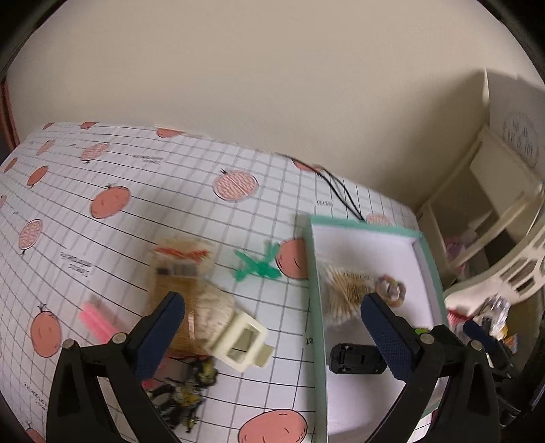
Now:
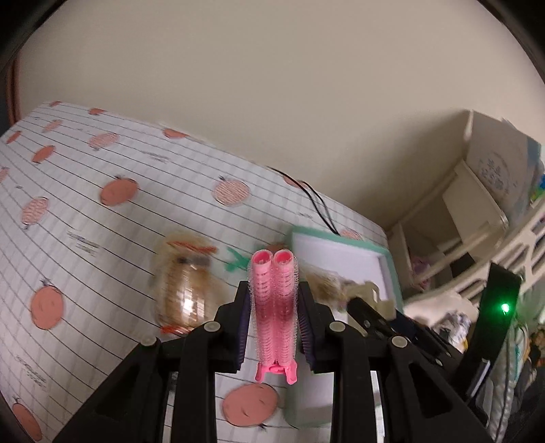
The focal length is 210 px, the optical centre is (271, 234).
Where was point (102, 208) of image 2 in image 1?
[93, 222]
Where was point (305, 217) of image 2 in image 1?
[324, 205]
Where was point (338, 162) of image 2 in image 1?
[354, 140]
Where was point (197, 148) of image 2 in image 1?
[193, 143]
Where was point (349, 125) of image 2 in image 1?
[359, 97]
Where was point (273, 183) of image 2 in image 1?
[283, 170]
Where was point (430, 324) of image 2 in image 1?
[469, 314]
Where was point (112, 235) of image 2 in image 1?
[104, 250]
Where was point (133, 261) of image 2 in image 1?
[126, 278]
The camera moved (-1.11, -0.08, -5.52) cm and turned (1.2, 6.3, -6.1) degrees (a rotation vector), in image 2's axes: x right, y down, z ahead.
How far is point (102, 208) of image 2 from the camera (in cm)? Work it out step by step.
Match in image 1: (93, 222)
Lens distortion: too large to triangulate
Estimated depth ≈ 24.1 cm
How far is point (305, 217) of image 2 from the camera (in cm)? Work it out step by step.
Match in image 1: (324, 205)
Lens distortion: small
Without the rotation = (324, 205) rotated by (-1.2, -6.3, 6.1) degrees = (302, 214)
Parallax in x = 302 - 305 = -3 px, too small to triangulate
Estimated depth ≈ 39.1 cm
